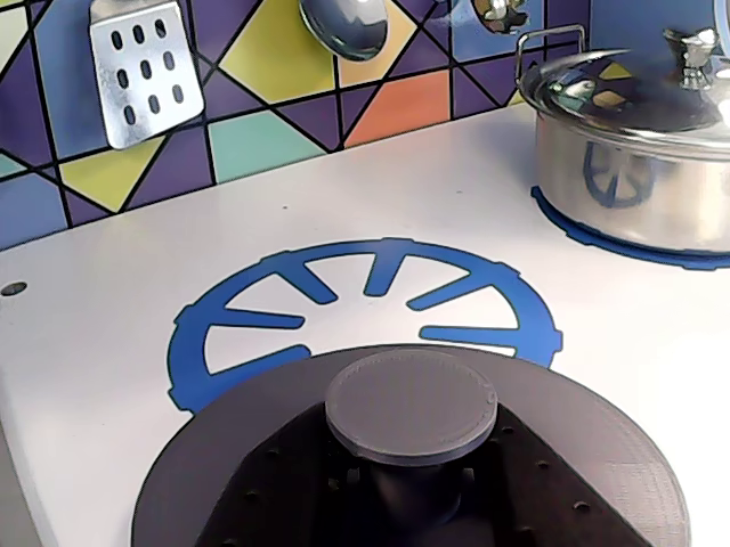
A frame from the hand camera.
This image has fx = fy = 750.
Input: Please determine whether point <505, 326> is closer to the camera than point <118, 480>.
Output: nope
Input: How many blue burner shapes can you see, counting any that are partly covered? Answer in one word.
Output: Two
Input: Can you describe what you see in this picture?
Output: A dark round object with a grey knob is close to the camera, over a white stovetop with blue burner shapes, with a shiny metal pot and hanging utensils against a colourful tiled wall behind.
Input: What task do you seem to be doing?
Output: Handling cookware at a stove
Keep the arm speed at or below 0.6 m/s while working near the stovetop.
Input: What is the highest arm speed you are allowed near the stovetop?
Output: The highest allowed arm speed is 0.6 m/s.
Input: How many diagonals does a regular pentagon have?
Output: A regular pentagon has five diagonals.
